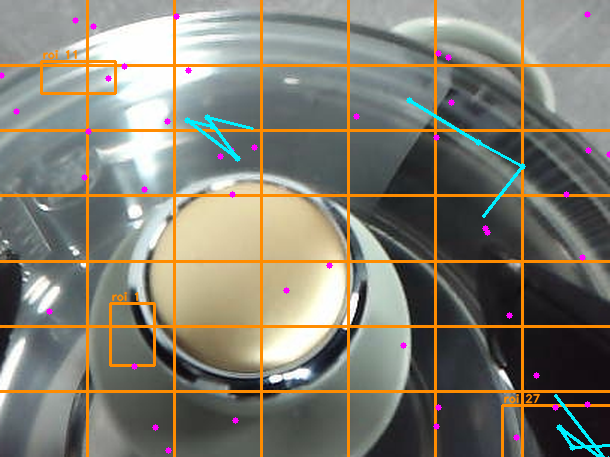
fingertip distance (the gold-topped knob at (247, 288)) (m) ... 0.005
